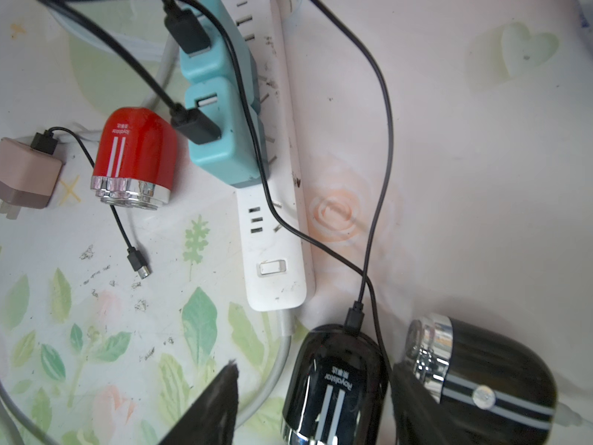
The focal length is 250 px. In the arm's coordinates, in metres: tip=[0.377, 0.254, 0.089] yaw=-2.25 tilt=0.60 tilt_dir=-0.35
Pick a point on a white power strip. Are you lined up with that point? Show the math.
White power strip: pixel (273, 250)
Going straight down, the gripper lands at: (335, 334)
Gap right in the image ≈ -0.039 m
Gap up in the image ≈ 0.047 m
Image right, in the arm's axes = (cos(yaw), sin(yaw)) = (cos(-2.25), sin(-2.25)) = (-0.628, -0.778)
Image up, in the arm's axes = (-sin(yaw), cos(yaw)) = (0.778, -0.628)
Move = gap right × image right + gap up × image up = -0.039 × (-0.628, -0.778) + 0.047 × (0.778, -0.628) = (0.061, 0.001) m
New position = tip + move = (0.377, 0.254) + (0.061, 0.001) = (0.438, 0.255) m
Length of the move = √(0.061² + 0.001²) = 0.061 m
Lined up (within 0.02 m)? 0.061 ≥ 0.02, so no
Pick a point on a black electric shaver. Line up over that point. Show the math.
Black electric shaver: pixel (335, 389)
Going straight down, the gripper lands at: (335, 334)
Gap right in the image ≈ 0.002 m
Gap up in the image ≈ -0.026 m
Image right, in the arm's axes = (cos(yaw), sin(yaw)) = (cos(-2.25), sin(-2.25)) = (-0.628, -0.778)
Image up, in the arm's axes = (-sin(yaw), cos(yaw)) = (0.778, -0.628)
Move = gap right × image right + gap up × image up = 0.002 × (-0.628, -0.778) + (-0.026) × (0.778, -0.628) = (-0.021, 0.015) m
New position = tip + move = (0.377, 0.254) + (-0.021, 0.015) = (0.356, 0.269) m
Length of the move = √((-0.021)² + 0.015²) = 0.026 m
Lined up before the move (within 0.02 m)? 0.026 ≥ 0.02, so no
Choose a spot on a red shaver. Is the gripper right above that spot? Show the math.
Red shaver: pixel (134, 153)
Going straight down, the gripper lands at: (335, 334)
Gap right in the image ≈ -0.145 m
Gap up in the image ≈ 0.111 m
Image right, in the arm's axes = (cos(yaw), sin(yaw)) = (cos(-2.25), sin(-2.25)) = (-0.628, -0.778)
Image up, in the arm's axes = (-sin(yaw), cos(yaw)) = (0.778, -0.628)
Move = gap right × image right + gap up × image up = -0.145 × (-0.628, -0.778) + 0.111 × (0.778, -0.628) = (0.177, 0.043) m
New position = tip + move = (0.377, 0.254) + (0.177, 0.043) = (0.554, 0.297) m
Length of the move = √(0.177² + 0.043²) = 0.182 m
Lined up (within 0.02 m)? 0.182 ≥ 0.02, so no
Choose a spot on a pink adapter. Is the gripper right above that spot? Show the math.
Pink adapter: pixel (22, 177)
Going straight down, the gripper lands at: (335, 334)
Gap right in the image ≈ -0.274 m
Gap up in the image ≈ 0.107 m
Image right, in the arm's axes = (cos(yaw), sin(yaw)) = (cos(-2.25), sin(-2.25)) = (-0.628, -0.778)
Image up, in the arm's axes = (-sin(yaw), cos(yaw)) = (0.778, -0.628)
Move = gap right × image right + gap up × image up = -0.274 × (-0.628, -0.778) + 0.107 × (0.778, -0.628) = (0.255, 0.146) m
New position = tip + move = (0.377, 0.254) + (0.255, 0.146) = (0.632, 0.400) m
Length of the move = √(0.255² + 0.146²) = 0.294 m
Lined up (within 0.02 m)? 0.294 ≥ 0.02, so no
